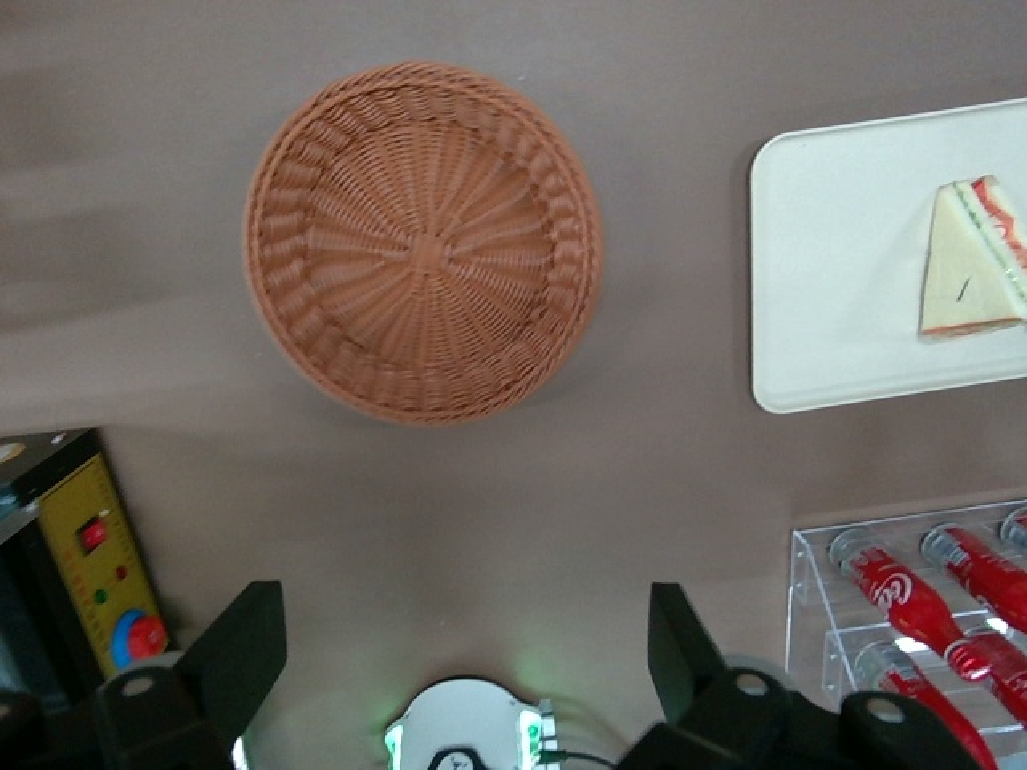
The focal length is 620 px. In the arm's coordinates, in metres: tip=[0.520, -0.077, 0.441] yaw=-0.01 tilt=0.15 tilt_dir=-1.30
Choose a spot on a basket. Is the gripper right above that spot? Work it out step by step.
Basket: pixel (422, 241)
Where the gripper would land: (481, 307)
Gap right in the picture: about -0.049 m
Gap up in the picture: about 0.061 m
Picture right, in the arm's axes = (cos(yaw), sin(yaw)) = (cos(-0.01), sin(-0.01)) = (1.000, -0.010)
Picture up, in the arm's axes = (-sin(yaw), cos(yaw)) = (0.010, 1.000)
Move = gap right * picture right + gap up * picture up = -0.049 * (1.000, -0.010) + 0.061 * (0.010, 1.000) = (-0.048, 0.061) m
New position = tip + move = (0.520, -0.077) + (-0.048, 0.061) = (0.472, -0.016) m
Distance to move = sqrt((-0.048)^2 + 0.061^2) = 0.078 m
Lined up (within 0.02 m)? 0.078 >= 0.02, so no
